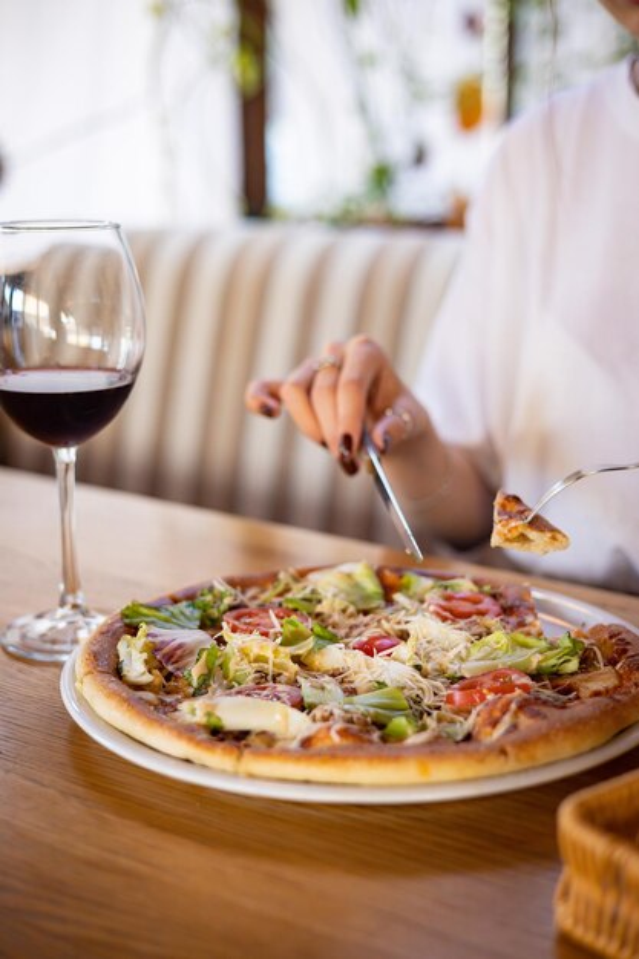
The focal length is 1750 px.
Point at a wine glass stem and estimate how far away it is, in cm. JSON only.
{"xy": [68, 527], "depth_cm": 102.3}
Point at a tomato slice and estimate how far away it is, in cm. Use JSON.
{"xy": [486, 688], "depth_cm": 85.7}
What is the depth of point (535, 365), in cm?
135.9
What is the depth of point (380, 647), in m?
0.913
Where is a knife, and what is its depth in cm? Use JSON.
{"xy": [389, 498], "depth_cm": 102.9}
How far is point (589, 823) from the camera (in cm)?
70.4
